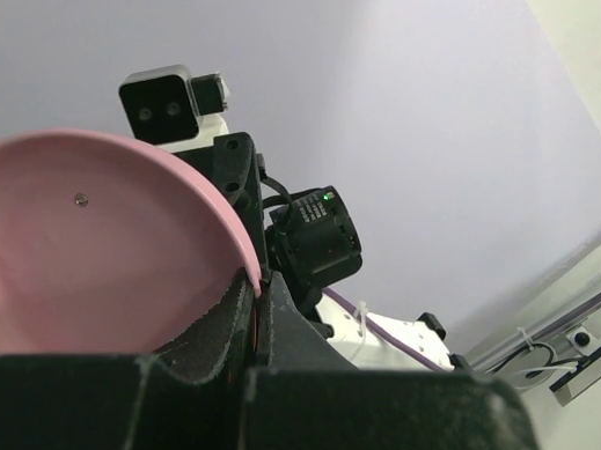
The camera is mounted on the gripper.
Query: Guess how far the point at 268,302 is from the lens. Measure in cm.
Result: Approx. 11.1 centimeters
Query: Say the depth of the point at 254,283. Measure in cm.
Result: Approx. 12.8 centimeters
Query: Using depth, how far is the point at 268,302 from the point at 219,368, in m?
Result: Approx. 0.040 meters
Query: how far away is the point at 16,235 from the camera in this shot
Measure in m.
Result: Approx. 0.146 meters
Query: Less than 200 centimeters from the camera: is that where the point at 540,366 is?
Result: Yes
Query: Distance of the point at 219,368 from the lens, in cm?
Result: Approx. 7.1 centimeters
